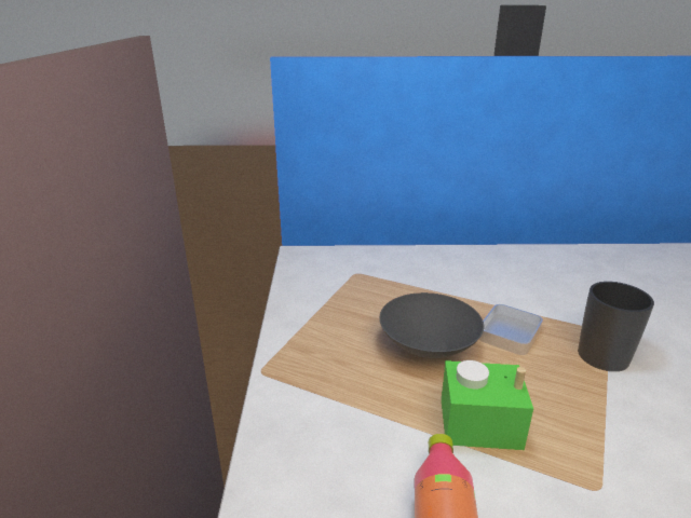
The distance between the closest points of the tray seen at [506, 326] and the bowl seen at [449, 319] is 2.4 centimetres.
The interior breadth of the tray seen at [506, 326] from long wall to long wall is 7.9 centimetres.
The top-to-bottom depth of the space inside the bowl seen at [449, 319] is 5.2 centimetres.
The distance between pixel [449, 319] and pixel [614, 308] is 25.2 centimetres.
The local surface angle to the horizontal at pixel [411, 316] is 43 deg.
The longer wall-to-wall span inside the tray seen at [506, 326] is 9.3 centimetres.
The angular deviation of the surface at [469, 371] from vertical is 90 deg.
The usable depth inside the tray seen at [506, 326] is 1.9 centimetres.
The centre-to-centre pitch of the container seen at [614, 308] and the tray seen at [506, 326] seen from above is 14.8 centimetres.
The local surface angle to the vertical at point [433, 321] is 49 deg.
